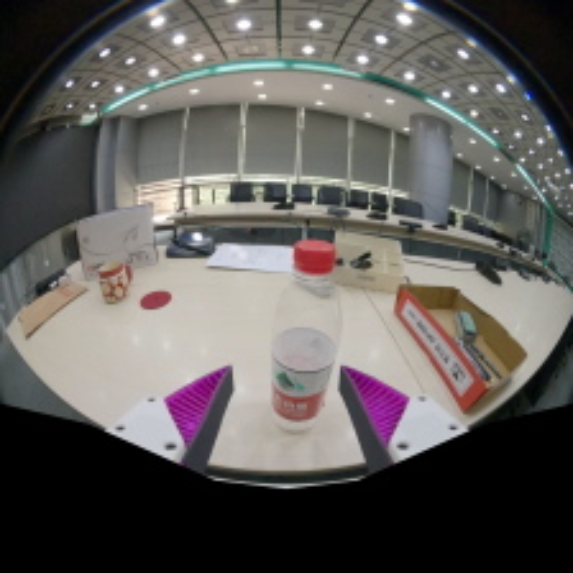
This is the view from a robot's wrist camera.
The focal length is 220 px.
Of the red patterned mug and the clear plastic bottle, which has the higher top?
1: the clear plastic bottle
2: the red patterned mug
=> 1: the clear plastic bottle
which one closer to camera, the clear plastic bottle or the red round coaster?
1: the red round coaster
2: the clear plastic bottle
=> 2: the clear plastic bottle
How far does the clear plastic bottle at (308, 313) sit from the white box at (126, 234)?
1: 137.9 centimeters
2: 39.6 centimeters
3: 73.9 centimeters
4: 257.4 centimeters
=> 3: 73.9 centimeters
